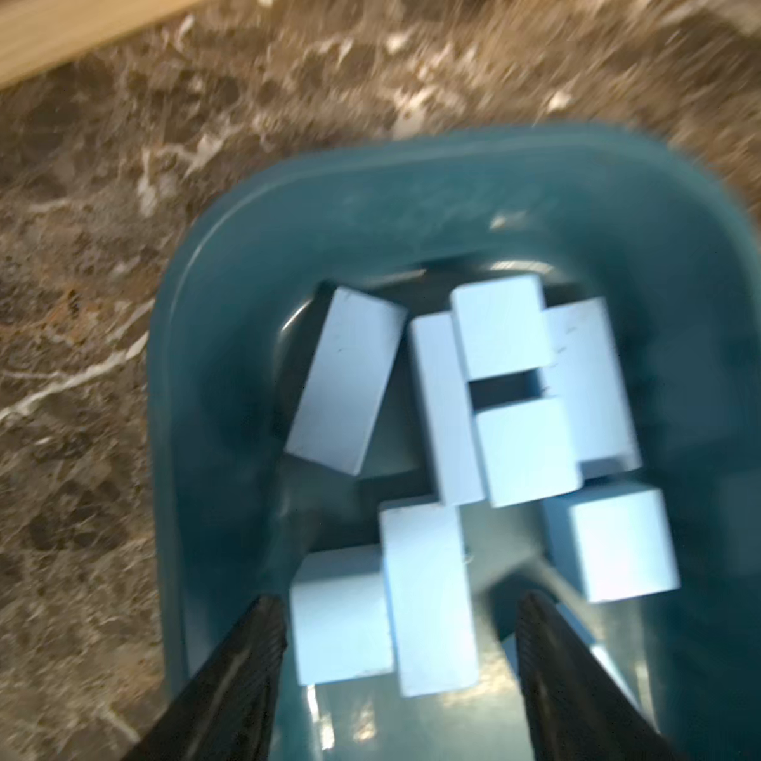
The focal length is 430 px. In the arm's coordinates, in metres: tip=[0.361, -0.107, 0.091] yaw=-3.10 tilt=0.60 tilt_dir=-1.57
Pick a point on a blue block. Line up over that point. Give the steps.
Blue block: at (342, 648)
Going straight down, the gripper lands at: (389, 543)
Offset right in the picture ≈ -0.015 m
Offset up in the picture ≈ -0.027 m
Picture right, in the arm's axes = (cos(yaw), sin(yaw)) = (cos(-3.10), sin(-3.10)) = (-0.999, -0.042)
Picture up, in the arm's axes = (-sin(yaw), cos(yaw)) = (0.042, -0.999)
Move = offset right × picture right + offset up × picture up = -0.015 × (-0.999, -0.042) + (-0.027) × (0.042, -0.999) = (0.014, 0.028) m
New position = tip + move = (0.361, -0.107) + (0.014, 0.028) = (0.375, -0.079) m
Distance to move = √(0.014² + 0.028²) = 0.031 m
Lined up already (within 0.02 m)? 0.031 ≥ 0.02, so no
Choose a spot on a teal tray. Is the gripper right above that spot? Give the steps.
Teal tray: at (578, 204)
Going straight down, the gripper lands at: (389, 543)
Offset right in the picture ≈ 0.061 m
Offset up in the picture ≈ 0.105 m
Picture right, in the arm's axes = (cos(yaw), sin(yaw)) = (cos(-3.10), sin(-3.10)) = (-0.999, -0.042)
Picture up, in the arm's axes = (-sin(yaw), cos(yaw)) = (0.042, -0.999)
Move = offset right × picture right + offset up × picture up = 0.061 × (-0.999, -0.042) + 0.105 × (0.042, -0.999) = (-0.057, -0.107) m
New position = tip + move = (0.361, -0.107) + (-0.057, -0.107) = (0.304, -0.214) m
Distance to move = √((-0.057)² + (-0.107)²) = 0.121 m
Lined up (within 0.02 m)? 0.121 ≥ 0.02, so no
